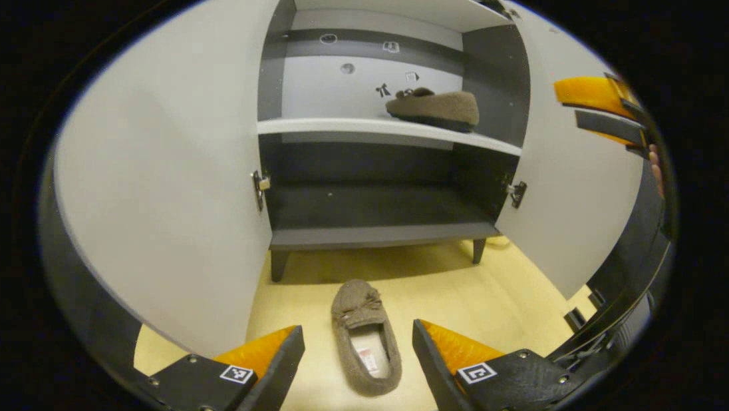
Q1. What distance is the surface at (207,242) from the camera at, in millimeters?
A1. I'd estimate 128 millimeters.

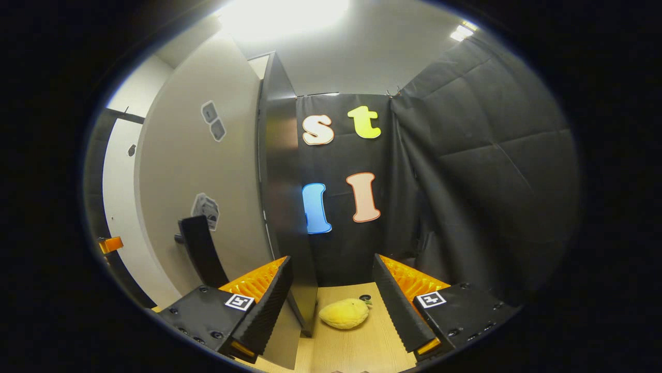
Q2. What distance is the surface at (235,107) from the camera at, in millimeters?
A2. I'd estimate 200 millimeters.

